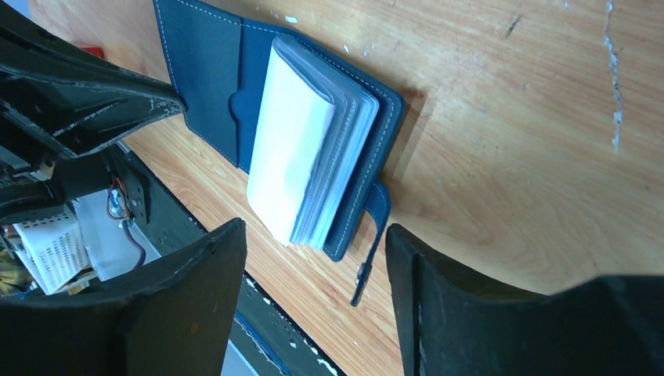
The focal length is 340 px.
the depth at point (135, 193)?
40.5 cm.
Need to know if point (372, 193) is further from the camera than point (545, 171).
Yes.
Depth to point (183, 104), please.
23.3 cm.
Which of point (487, 103) and point (312, 171) is at the greater distance from the camera?
Point (312, 171).
How far is point (183, 104) from point (545, 171)?
21.8 cm.
What's the distance from my viewpoint to point (625, 126)?
10.0 cm.
Could you work out the distance between point (487, 103) and point (372, 193)?
6.6 cm.
